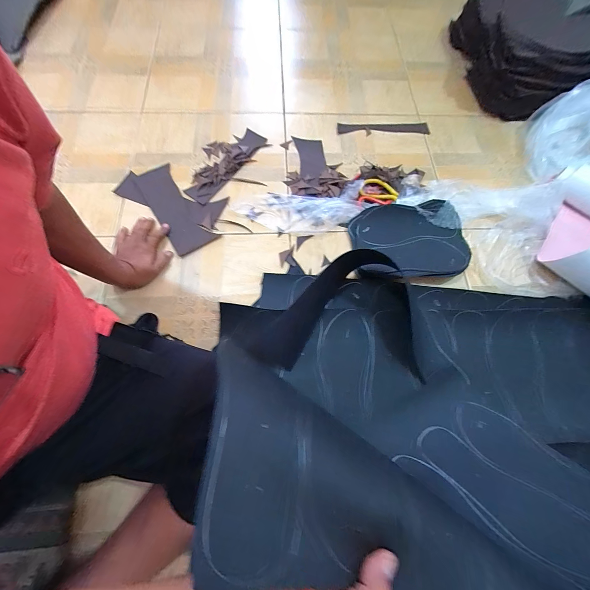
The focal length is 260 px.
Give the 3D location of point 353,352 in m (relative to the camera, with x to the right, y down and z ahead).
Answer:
(0.119, 0.115, 0.519)

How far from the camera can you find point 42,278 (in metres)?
0.215

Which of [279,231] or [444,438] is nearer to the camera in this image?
[444,438]

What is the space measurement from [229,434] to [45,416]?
22.7 cm

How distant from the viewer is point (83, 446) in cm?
31.0

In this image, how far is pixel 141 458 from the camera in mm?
334

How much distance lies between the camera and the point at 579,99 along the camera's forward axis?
0.623 meters

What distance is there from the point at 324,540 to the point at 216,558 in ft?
0.266

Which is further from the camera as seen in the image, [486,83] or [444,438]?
[486,83]

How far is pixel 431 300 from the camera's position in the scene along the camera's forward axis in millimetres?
550

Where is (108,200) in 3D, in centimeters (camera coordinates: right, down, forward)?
(-44.9, -22.9, 62.2)

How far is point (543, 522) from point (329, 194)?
66.7cm

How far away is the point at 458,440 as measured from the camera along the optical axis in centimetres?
44.3

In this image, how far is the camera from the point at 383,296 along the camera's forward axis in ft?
1.797

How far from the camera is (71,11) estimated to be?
933mm

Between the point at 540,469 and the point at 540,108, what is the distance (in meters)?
0.875

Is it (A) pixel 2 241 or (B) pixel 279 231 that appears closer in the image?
(A) pixel 2 241

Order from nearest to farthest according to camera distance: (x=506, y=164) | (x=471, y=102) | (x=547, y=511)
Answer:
1. (x=547, y=511)
2. (x=506, y=164)
3. (x=471, y=102)

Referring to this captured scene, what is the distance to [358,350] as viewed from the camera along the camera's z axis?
520mm

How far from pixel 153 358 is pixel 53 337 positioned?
0.120 metres

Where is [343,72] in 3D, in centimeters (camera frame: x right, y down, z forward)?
(15.8, -71.6, 83.0)

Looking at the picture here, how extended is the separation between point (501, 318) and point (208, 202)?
0.707m

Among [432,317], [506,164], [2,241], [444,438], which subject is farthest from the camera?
[506,164]
